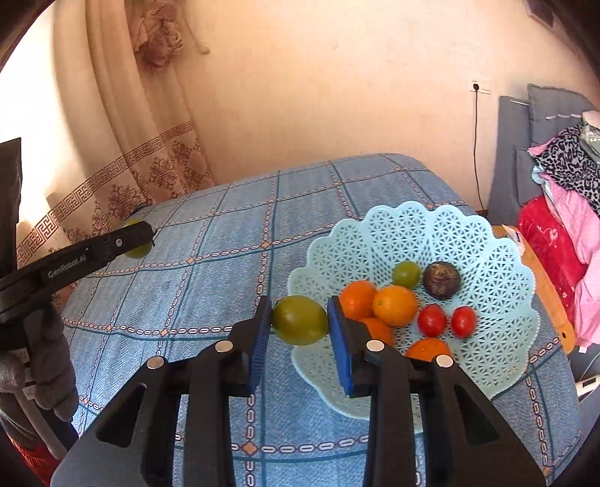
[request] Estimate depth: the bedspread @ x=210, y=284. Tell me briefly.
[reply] Roughly 11.6in from the viewpoint.
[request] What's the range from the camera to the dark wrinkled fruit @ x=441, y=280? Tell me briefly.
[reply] About 7.1in from the camera.
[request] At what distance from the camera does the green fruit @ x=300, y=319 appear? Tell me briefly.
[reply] That's 4.4in.
